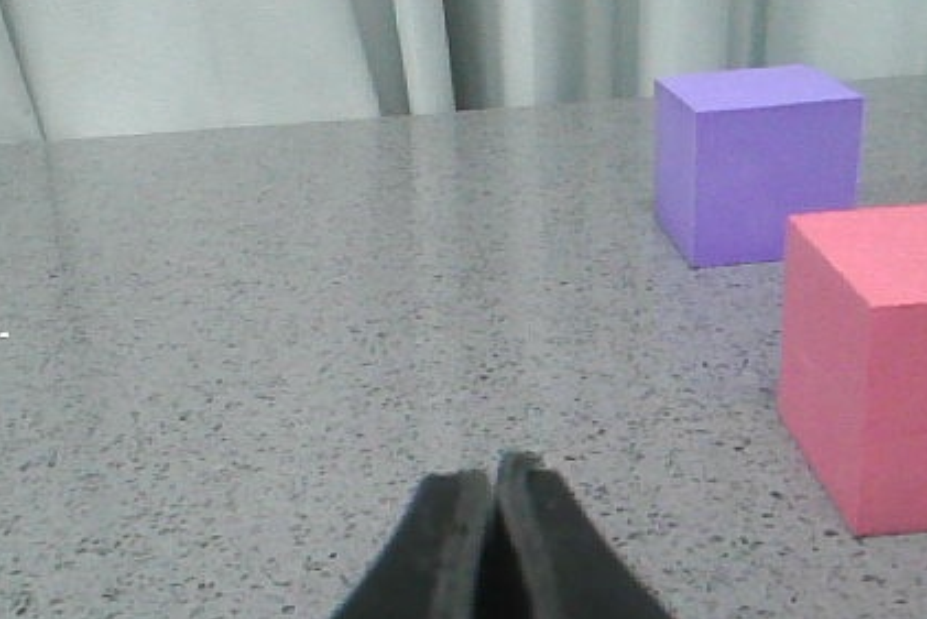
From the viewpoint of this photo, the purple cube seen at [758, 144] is 384 mm away.
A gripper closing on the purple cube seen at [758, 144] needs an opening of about 79 mm.
